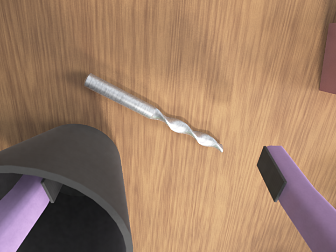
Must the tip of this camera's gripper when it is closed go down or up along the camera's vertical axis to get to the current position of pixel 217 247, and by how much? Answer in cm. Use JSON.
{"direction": "down", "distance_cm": 10.5}

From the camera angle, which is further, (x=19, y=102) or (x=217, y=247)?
(x=217, y=247)

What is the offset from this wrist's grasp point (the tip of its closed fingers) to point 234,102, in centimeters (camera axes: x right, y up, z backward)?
(5.2, 3.4, -4.0)

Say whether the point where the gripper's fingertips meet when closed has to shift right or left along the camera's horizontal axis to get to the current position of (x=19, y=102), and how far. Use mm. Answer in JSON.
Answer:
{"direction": "left", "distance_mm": 98}

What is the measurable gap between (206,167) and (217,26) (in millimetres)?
107

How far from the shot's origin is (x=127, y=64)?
0.14m

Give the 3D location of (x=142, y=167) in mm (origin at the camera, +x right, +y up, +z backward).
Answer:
(-20, -33, -169)

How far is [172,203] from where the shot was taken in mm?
185

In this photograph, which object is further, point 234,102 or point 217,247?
point 217,247

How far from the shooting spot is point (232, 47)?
144 mm

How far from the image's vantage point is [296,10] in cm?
14.0

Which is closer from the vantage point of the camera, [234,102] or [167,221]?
[234,102]

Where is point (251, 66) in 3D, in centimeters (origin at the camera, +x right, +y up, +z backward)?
(6.0, 4.3, -15.0)

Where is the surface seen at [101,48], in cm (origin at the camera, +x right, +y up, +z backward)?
(-4.3, 5.0, -13.6)

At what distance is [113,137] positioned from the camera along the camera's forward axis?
0.16 m

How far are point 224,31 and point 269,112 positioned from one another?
0.07m

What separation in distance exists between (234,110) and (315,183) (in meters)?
0.11

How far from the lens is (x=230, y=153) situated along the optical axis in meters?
0.17

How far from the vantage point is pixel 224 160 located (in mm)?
175

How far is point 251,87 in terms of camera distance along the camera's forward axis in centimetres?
15.6

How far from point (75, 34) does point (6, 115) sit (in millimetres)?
73

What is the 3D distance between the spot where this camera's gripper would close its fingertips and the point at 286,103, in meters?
0.11

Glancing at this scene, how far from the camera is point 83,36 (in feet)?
0.43

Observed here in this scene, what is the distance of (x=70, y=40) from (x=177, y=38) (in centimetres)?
6.8

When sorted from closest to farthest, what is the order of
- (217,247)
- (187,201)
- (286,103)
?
(286,103)
(187,201)
(217,247)

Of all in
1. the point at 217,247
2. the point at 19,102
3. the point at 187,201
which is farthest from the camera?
the point at 217,247

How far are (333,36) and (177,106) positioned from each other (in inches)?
4.57
